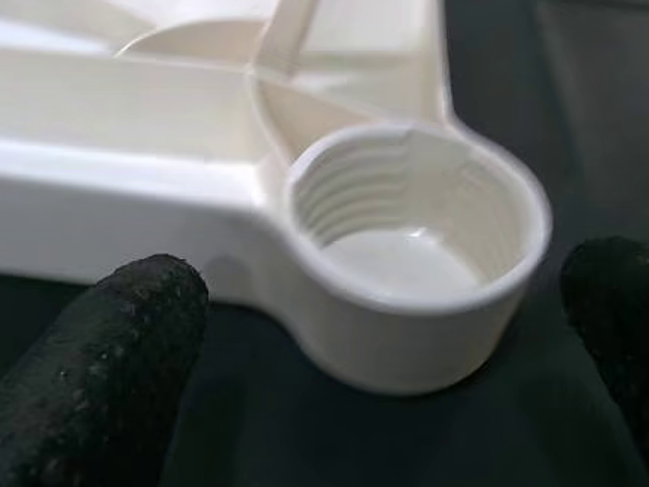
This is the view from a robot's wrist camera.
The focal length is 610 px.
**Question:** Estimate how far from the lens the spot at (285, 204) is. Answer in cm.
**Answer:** 12.4 cm

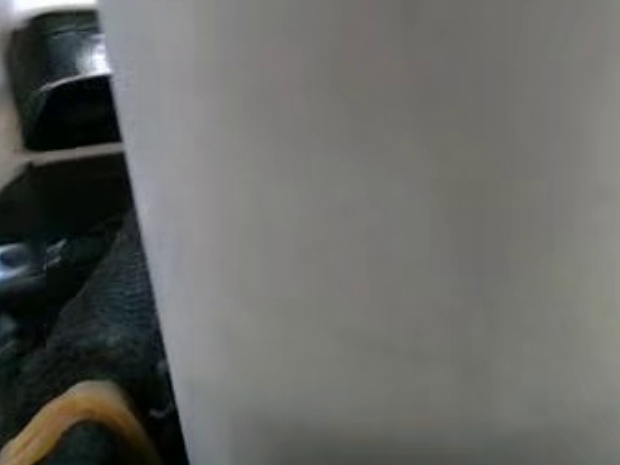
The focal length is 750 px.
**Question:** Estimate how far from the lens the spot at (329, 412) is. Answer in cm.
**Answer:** 5.8 cm

